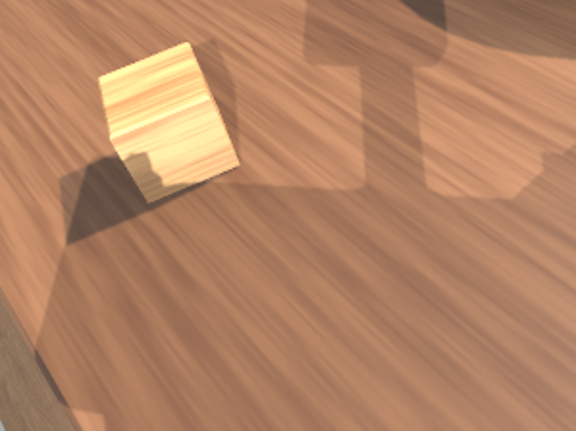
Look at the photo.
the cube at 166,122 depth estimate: 8.7 inches
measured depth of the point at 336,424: 7.2 inches
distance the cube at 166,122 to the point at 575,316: 4.9 inches
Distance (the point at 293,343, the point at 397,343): 1.1 inches
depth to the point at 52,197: 10.1 inches
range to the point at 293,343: 7.8 inches
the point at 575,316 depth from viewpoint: 7.2 inches
